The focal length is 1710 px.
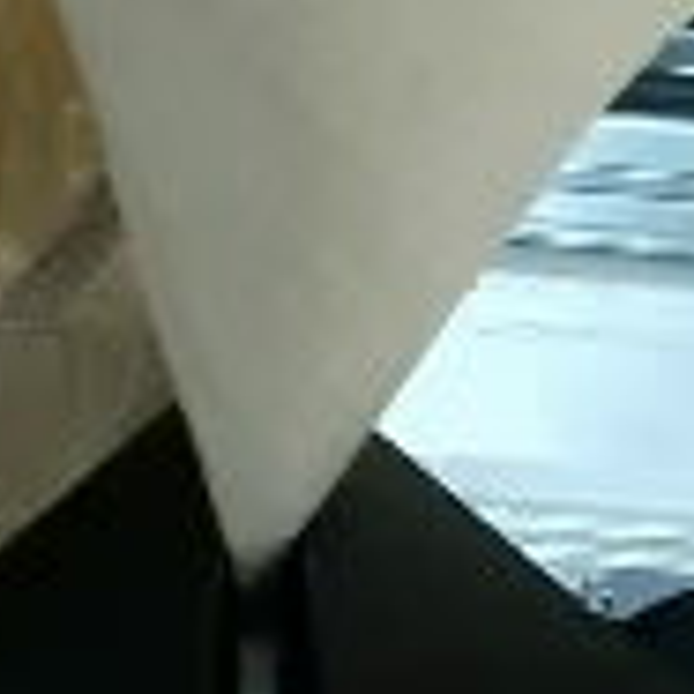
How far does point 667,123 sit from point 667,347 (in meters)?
0.06

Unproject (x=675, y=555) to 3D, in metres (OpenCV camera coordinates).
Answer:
(0.091, 0.058, 0.486)

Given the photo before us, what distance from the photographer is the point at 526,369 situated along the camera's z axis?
45.7 centimetres

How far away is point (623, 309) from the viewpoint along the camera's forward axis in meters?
0.45

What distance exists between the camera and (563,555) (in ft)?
1.59

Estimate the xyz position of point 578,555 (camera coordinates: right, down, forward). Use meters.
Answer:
(0.064, 0.058, 0.485)

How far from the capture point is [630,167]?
43.0 cm

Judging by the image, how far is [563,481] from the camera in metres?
0.47

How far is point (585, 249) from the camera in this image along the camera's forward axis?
1.445 ft

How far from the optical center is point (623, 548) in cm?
48.5

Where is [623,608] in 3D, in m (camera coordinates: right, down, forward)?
(0.078, 0.074, 0.493)

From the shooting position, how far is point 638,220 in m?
0.44

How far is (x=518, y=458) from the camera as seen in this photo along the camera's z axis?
470 mm
